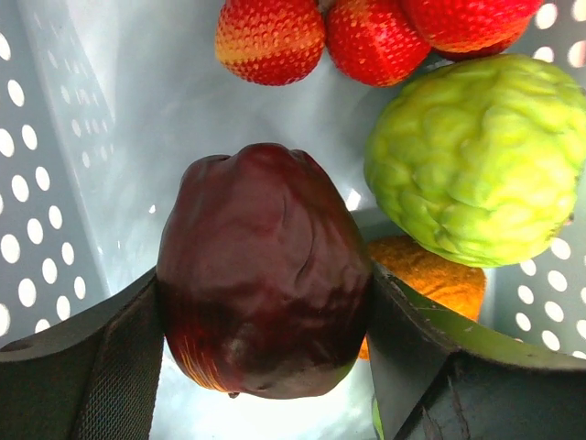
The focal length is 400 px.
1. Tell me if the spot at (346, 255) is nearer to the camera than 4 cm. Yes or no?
No
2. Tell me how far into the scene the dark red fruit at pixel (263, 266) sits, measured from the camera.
Approx. 10 cm
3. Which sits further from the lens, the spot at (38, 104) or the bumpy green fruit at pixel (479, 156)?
The spot at (38, 104)
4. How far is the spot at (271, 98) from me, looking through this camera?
Approx. 16 cm
